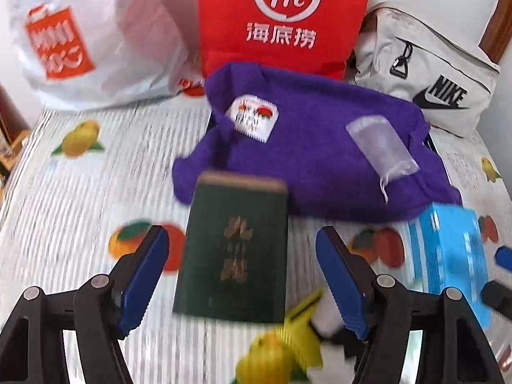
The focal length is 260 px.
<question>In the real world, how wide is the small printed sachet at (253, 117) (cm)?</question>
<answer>6.4 cm</answer>
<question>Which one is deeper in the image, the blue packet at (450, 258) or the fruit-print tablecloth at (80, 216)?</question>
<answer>The fruit-print tablecloth</answer>
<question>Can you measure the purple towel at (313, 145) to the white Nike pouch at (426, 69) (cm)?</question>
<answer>25.3 cm</answer>
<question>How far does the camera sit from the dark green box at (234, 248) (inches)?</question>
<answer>7.1 in</answer>
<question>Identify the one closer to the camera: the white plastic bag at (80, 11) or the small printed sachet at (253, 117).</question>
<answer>The white plastic bag</answer>
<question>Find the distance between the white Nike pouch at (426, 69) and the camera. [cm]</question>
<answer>32.5 cm</answer>
